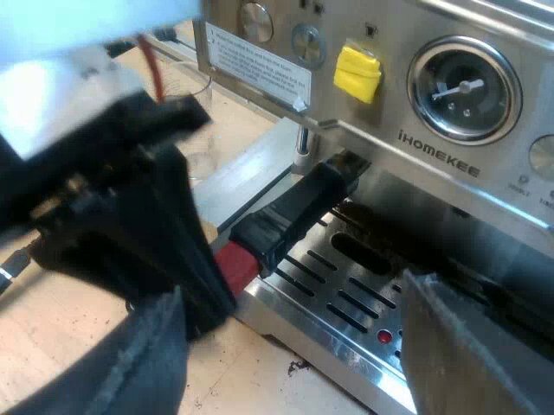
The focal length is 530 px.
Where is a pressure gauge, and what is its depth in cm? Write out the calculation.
Pixel: (464, 90)
Edges: (408, 90), (520, 90)
Apparent span = 520 - 408 = 112 px
Actual span: about 4.6 cm
Distance = focal length * actual span / apparent span = 530 * 4.6 / 112 = 21.8 cm
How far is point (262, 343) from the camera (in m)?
0.446
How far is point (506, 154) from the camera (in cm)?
21.7
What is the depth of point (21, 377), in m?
0.424
